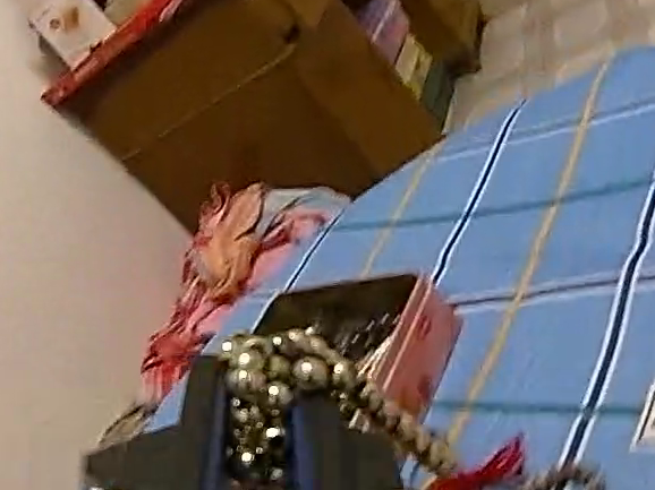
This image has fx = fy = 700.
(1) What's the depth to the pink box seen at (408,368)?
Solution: 15.1 inches.
